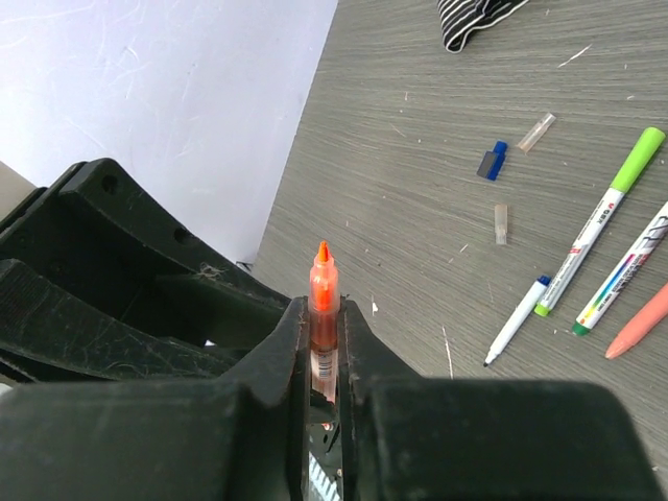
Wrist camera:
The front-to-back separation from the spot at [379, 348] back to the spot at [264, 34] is 562 mm.
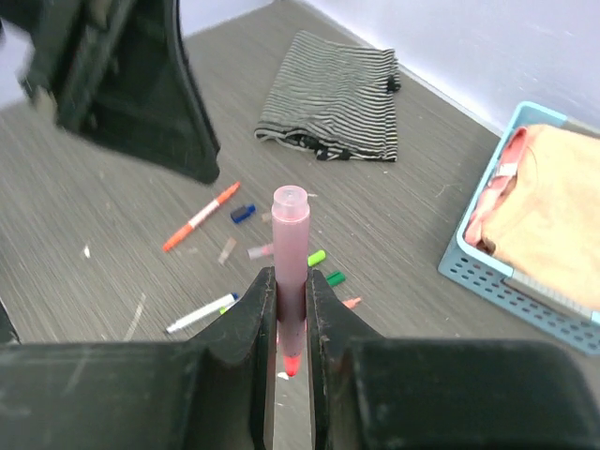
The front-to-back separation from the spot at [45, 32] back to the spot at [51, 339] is 236 mm.
